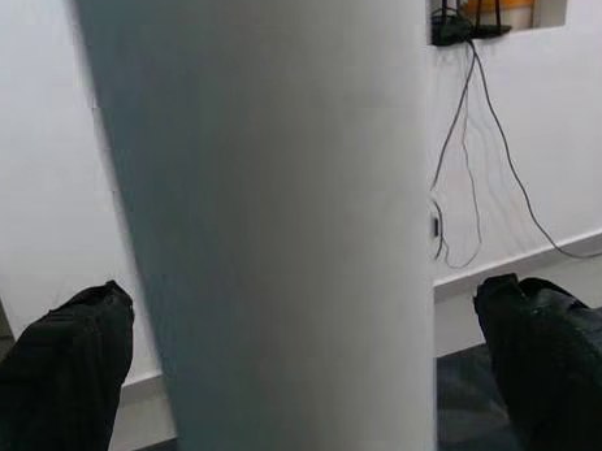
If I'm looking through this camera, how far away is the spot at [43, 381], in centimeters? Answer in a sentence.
Its depth is about 6.7 cm.
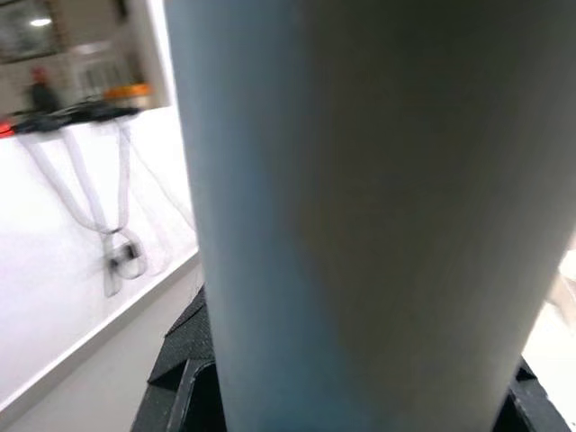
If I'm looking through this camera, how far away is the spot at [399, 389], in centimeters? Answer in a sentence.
Its depth is about 5.6 cm.
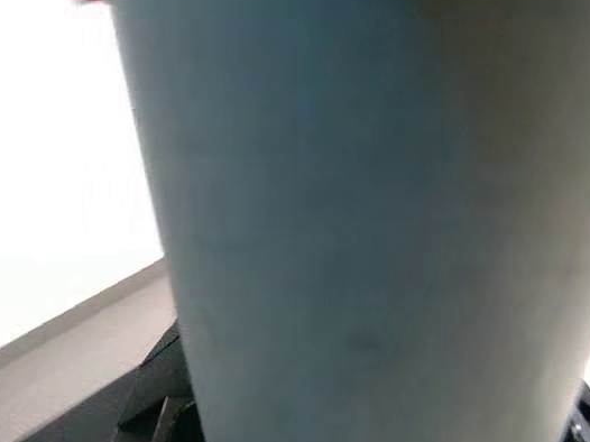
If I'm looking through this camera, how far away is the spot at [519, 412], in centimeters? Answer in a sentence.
Its depth is about 6.0 cm.
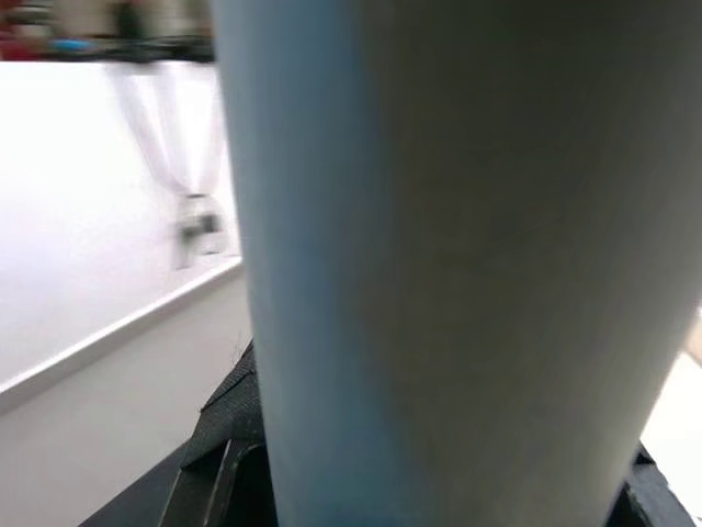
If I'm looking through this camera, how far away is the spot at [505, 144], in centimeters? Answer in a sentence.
Its depth is about 4.0 cm.
